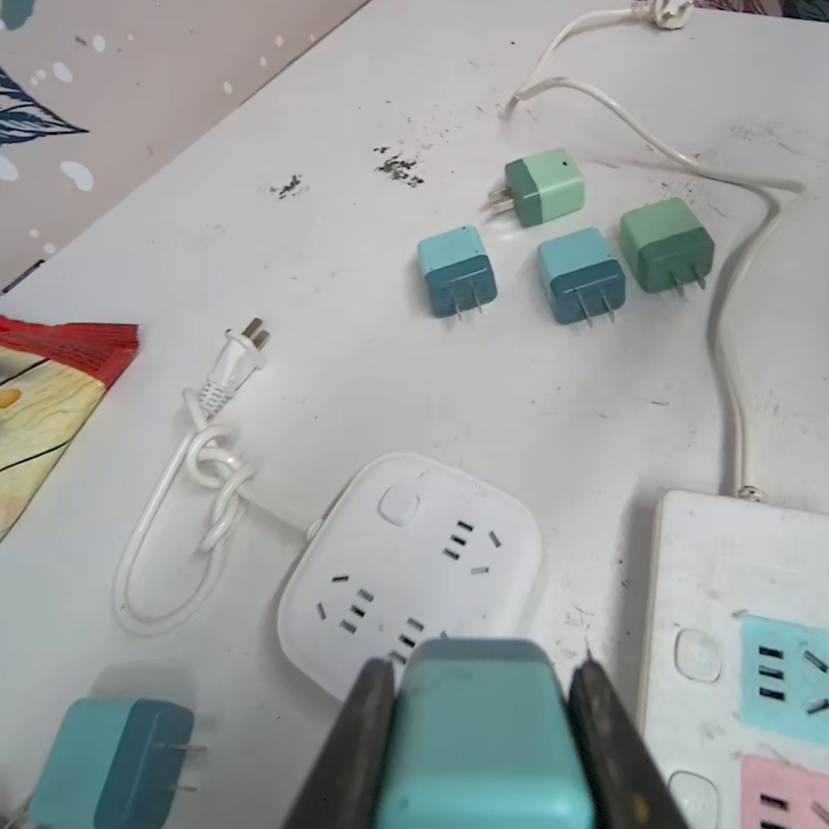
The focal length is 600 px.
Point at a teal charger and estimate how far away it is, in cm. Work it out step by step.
Position in the image: (487, 811)
Opposite edges: (386, 765), (581, 765)
Apparent size = 581 - 386 = 195 px
Actual size ≈ 2.2 cm
Depth = focal length * actual size / apparent size = 600 * 2.2 / 195 = 6.8 cm
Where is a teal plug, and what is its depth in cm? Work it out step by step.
Position in the image: (582, 275)
Opposite edges: (569, 235), (594, 313)
Apparent size = sqrt((594 - 569)^2 + (313 - 235)^2) = 82 px
Actual size ≈ 4.7 cm
Depth = focal length * actual size / apparent size = 600 * 4.7 / 82 = 34.4 cm
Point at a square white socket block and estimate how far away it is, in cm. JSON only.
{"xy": [747, 560], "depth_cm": 23.2}
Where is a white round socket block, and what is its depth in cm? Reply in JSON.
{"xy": [404, 574], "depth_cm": 25.1}
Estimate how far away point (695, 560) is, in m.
0.23
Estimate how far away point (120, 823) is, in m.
0.22
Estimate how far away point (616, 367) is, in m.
0.33
